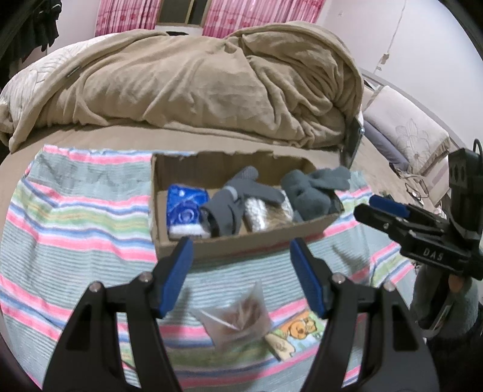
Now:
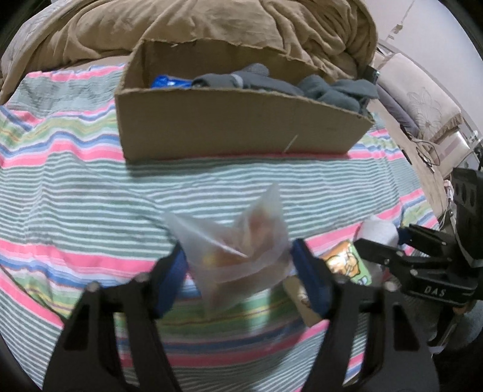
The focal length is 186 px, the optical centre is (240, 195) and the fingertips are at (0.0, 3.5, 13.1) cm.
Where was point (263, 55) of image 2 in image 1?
[254, 158]
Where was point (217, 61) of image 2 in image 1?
[215, 167]
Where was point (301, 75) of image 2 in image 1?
[285, 169]
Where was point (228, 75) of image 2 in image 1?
[225, 191]
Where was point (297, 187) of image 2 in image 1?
[277, 274]
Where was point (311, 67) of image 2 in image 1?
[295, 159]
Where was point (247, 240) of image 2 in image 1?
[240, 318]
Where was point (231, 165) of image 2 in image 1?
[231, 264]
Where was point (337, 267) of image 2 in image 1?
[300, 325]
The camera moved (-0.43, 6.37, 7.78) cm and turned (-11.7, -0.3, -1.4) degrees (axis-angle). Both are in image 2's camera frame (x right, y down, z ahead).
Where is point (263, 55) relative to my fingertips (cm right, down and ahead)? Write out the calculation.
Match in image 1: (254, 158)
Lens distortion: too large to triangulate
Estimated depth ≈ 17.9 cm
Right of the camera ≈ 2.9 cm
Down from the camera ≈ -17.2 cm
From the fingertips = (right, down, depth) − fingertips = (2.9, -17.2, 17.9) − (0.0, 3.5, 13.1) = (2.9, -20.7, 4.8) cm
Would closing now pinch that exact spot? no
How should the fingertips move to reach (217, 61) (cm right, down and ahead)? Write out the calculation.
Match in image 1: (215, 167)
Lens distortion: too large to triangulate
Estimated depth ≈ 17.2 cm
Right of the camera ≈ -2.6 cm
Down from the camera ≈ -15.4 cm
From the fingertips = (right, down, depth) − fingertips = (-2.6, -15.4, 17.2) − (0.0, 3.5, 13.1) = (-2.6, -18.9, 4.1) cm
Would closing now pinch that exact spot? no
